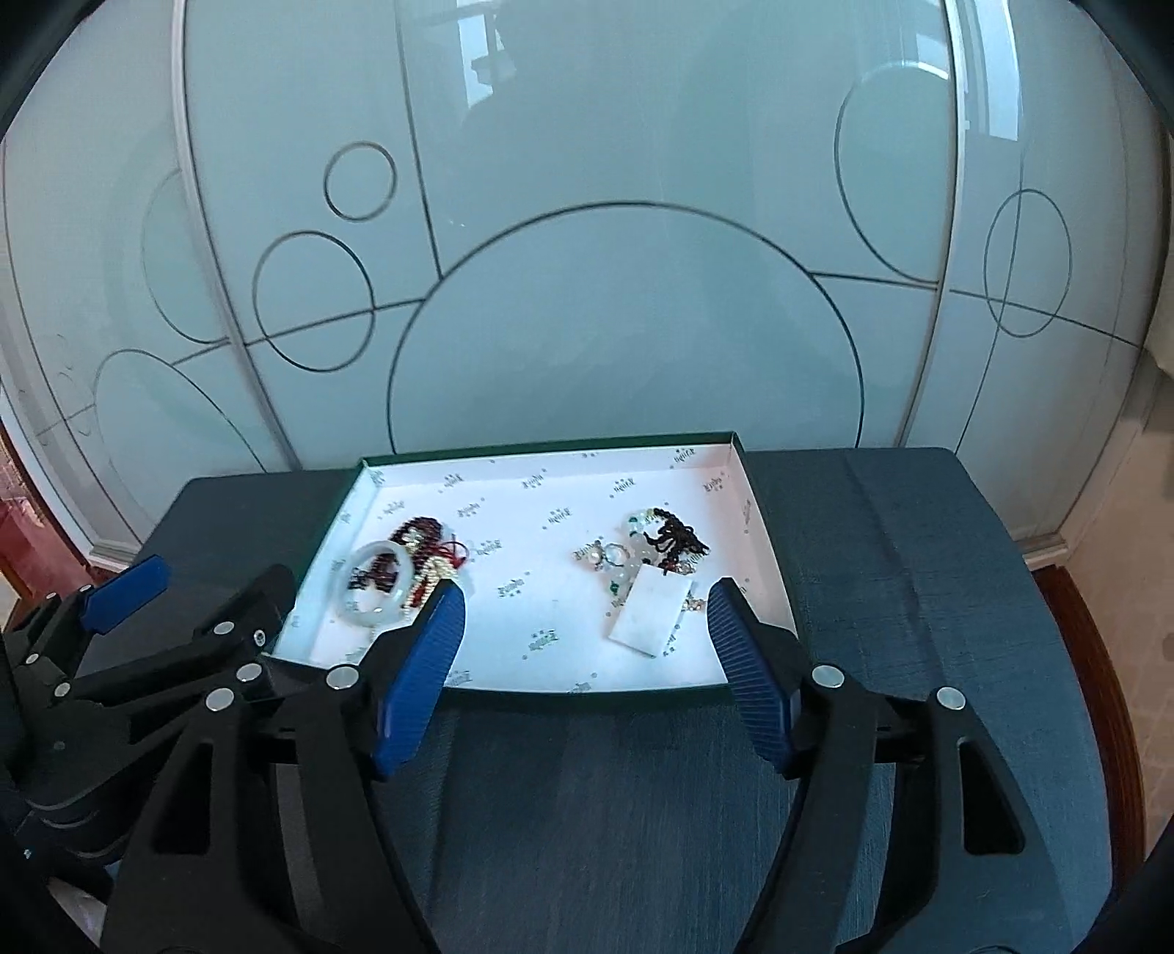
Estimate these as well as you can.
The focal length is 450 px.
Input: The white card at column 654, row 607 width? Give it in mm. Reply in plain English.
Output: The estimated width of the white card at column 654, row 607 is 34 mm.
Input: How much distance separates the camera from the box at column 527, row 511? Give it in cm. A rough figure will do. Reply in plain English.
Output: Looking through the camera, the box at column 527, row 511 is about 36 cm away.
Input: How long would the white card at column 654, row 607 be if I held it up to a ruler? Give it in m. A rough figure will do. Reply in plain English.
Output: The longest measurement of the white card at column 654, row 607 is around 0.05 m.
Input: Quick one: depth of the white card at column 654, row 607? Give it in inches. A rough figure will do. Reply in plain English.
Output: Seen from the camera, the white card at column 654, row 607 lies at a depth of 10 in.
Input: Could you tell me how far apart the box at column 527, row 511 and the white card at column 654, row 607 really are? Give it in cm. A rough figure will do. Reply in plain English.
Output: The Euclidean distance from the box at column 527, row 511 to the white card at column 654, row 607 measures 14 cm.
